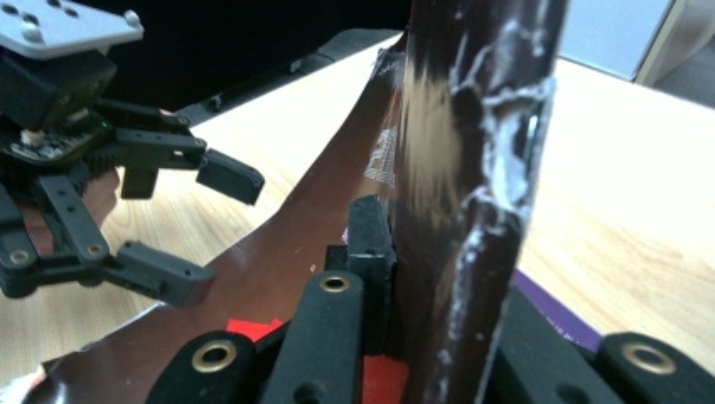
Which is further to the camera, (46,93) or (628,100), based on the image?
(628,100)

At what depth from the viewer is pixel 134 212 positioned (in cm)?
31.4

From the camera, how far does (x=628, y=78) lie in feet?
4.191

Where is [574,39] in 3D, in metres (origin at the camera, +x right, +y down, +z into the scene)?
(0.813, -0.607, 1.354)

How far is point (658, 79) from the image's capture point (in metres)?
1.361

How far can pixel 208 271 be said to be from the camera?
164 mm

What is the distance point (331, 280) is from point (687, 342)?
0.772 feet

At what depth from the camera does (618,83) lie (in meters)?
0.374

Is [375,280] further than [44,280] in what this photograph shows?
No

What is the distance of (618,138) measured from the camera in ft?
1.040

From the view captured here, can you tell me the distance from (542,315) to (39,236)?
0.660 ft

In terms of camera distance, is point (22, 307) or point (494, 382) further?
point (22, 307)

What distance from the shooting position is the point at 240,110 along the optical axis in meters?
0.409

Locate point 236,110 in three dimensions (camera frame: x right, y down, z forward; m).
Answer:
(-0.134, -0.103, 0.410)

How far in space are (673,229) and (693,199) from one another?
0.039 m

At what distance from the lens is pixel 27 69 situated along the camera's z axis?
140mm

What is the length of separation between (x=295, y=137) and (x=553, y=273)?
253 millimetres

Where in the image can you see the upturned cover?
(473, 127)
